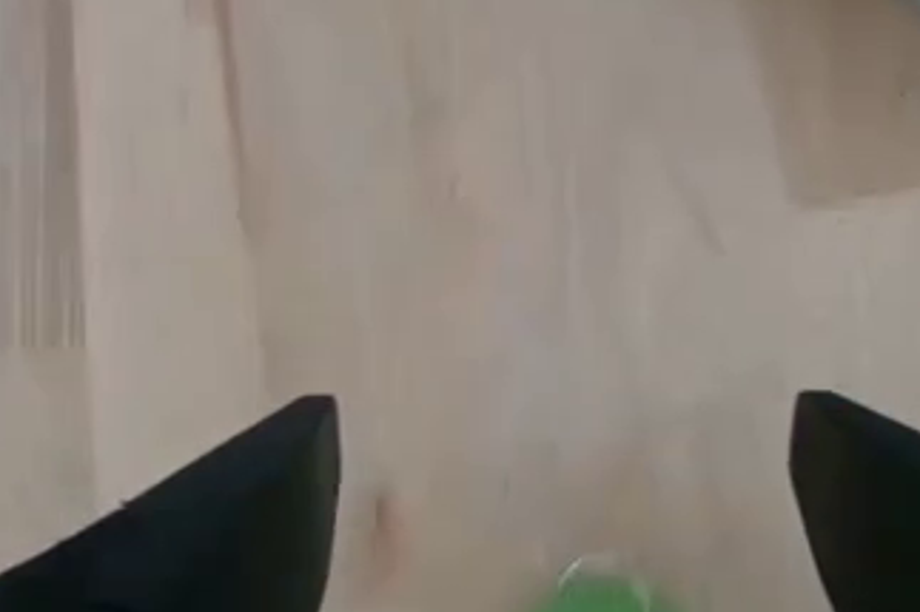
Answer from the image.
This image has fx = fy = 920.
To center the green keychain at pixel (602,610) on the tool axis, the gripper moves 2.0 cm right and 9.2 cm down.
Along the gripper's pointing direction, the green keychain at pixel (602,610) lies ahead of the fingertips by 7.4 cm.
